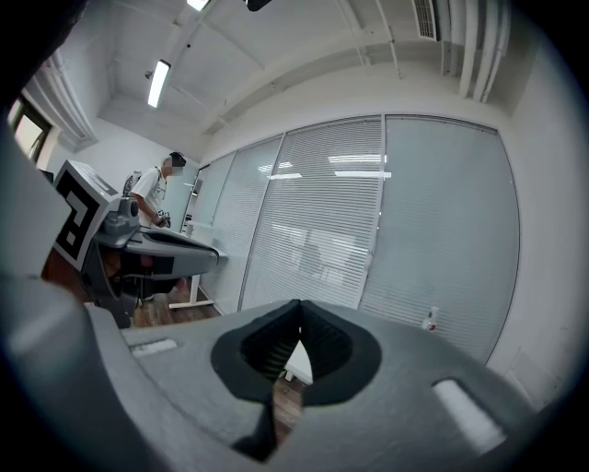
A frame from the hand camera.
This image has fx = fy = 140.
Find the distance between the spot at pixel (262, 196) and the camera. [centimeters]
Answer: Somewhere near 149.4 centimeters.
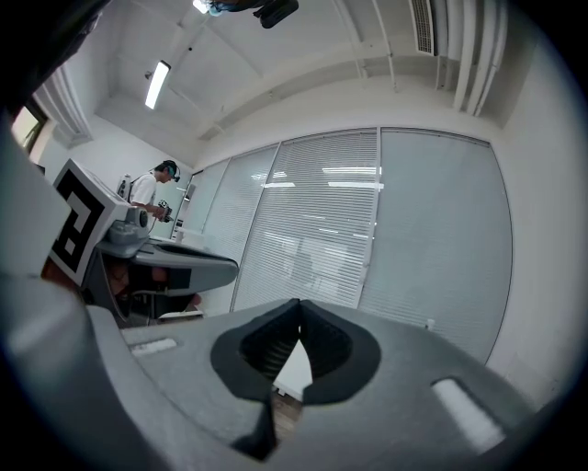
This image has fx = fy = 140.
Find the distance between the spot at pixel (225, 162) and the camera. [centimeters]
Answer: Somewhere near 225.4 centimeters.
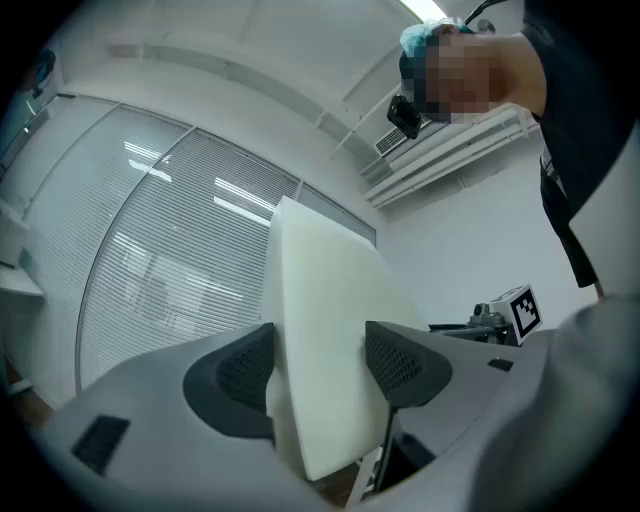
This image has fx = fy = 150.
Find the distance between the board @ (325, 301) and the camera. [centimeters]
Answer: Somewhere near 10.7 centimeters.
